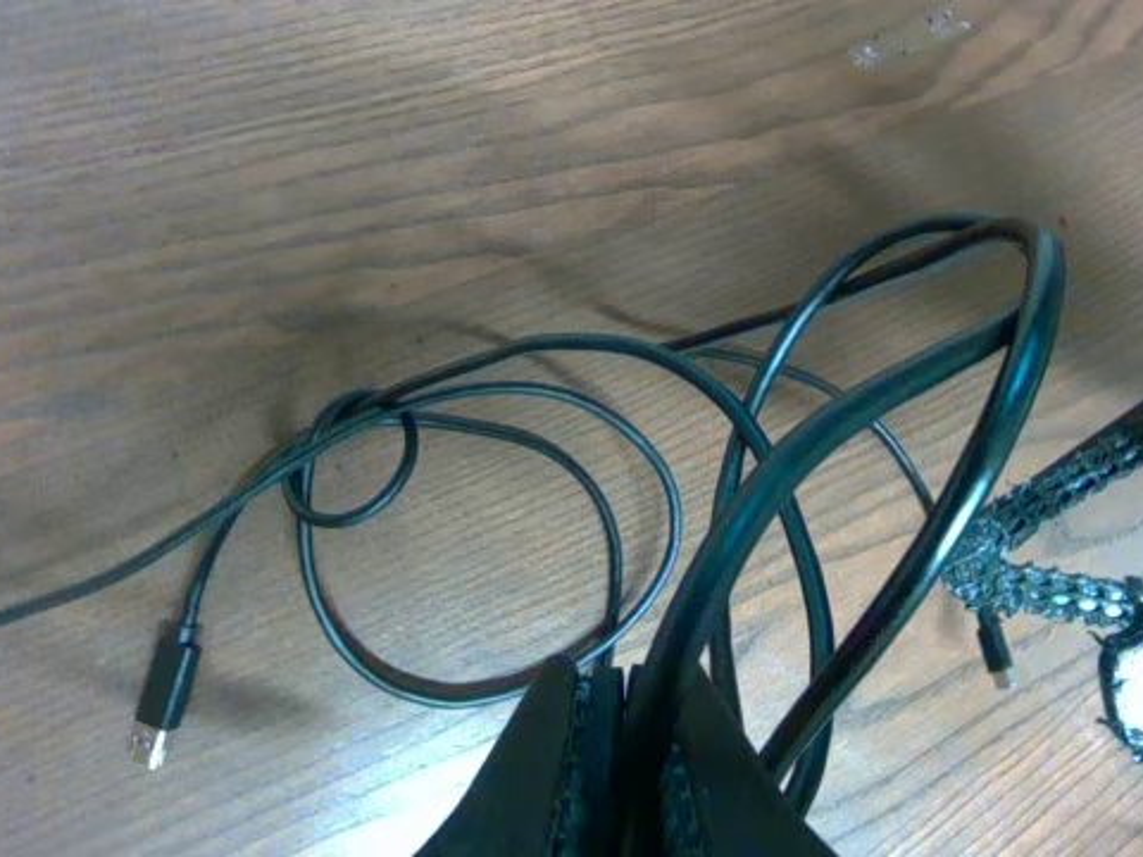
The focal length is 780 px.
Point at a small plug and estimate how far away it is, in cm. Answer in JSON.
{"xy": [177, 653], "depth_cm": 25.9}
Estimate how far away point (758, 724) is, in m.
0.31
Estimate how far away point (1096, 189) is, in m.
0.42
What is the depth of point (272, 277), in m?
0.30
